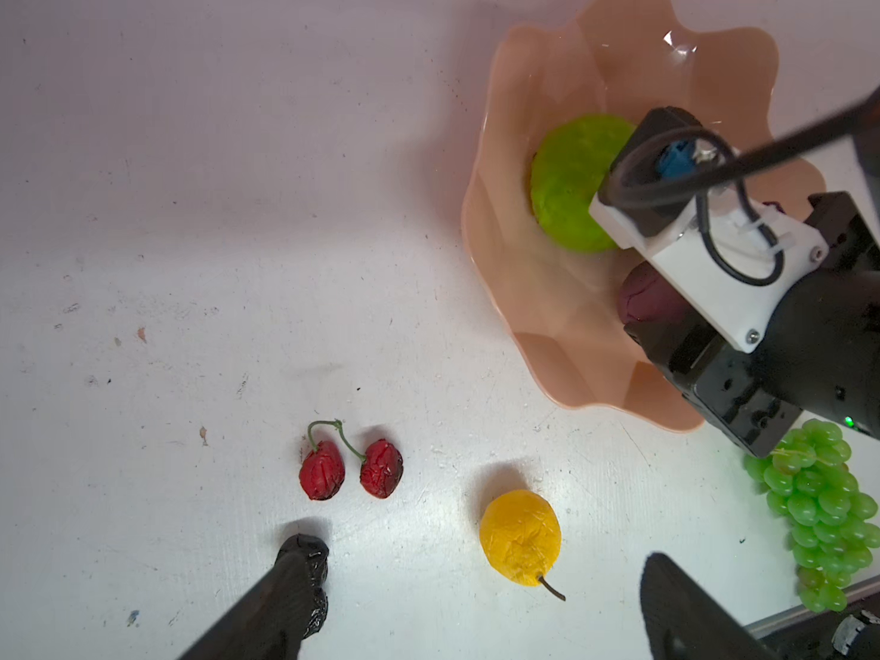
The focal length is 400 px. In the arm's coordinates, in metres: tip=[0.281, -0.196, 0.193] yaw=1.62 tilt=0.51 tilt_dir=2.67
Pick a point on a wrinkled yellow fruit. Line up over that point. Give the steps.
Wrinkled yellow fruit: pixel (520, 533)
Where the gripper would land: (393, 426)
Gap right in the image: about 0.074 m
Gap up in the image: about -0.059 m
Image right, in the arm's axes = (cos(yaw), sin(yaw)) = (cos(1.62), sin(1.62)) = (-0.049, 0.999)
Image up, in the arm's axes = (-sin(yaw), cos(yaw)) = (-0.999, -0.049)
Move = gap right * image right + gap up * image up = 0.074 * (-0.049, 0.999) + (-0.059) * (-0.999, -0.049) = (0.055, 0.077) m
New position = tip + move = (0.281, -0.196) + (0.055, 0.077) = (0.336, -0.119) m
Distance to move = sqrt(0.055^2 + 0.077^2) = 0.095 m
Lined up to begin with (within 0.02 m)? 0.095 >= 0.02, so no
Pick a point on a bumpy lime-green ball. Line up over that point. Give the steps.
Bumpy lime-green ball: pixel (576, 155)
Where the gripper would land: (393, 426)
Gap right in the image: about 0.095 m
Gap up in the image: about 0.152 m
Image right, in the arm's axes = (cos(yaw), sin(yaw)) = (cos(1.62), sin(1.62)) = (-0.049, 0.999)
Image up, in the arm's axes = (-sin(yaw), cos(yaw)) = (-0.999, -0.049)
Move = gap right * image right + gap up * image up = 0.095 * (-0.049, 0.999) + 0.152 * (-0.999, -0.049) = (-0.157, 0.087) m
New position = tip + move = (0.281, -0.196) + (-0.157, 0.087) = (0.124, -0.109) m
Distance to move = sqrt((-0.157)^2 + 0.087^2) = 0.179 m
Lined up to begin with (within 0.02 m)? 0.179 >= 0.02, so no
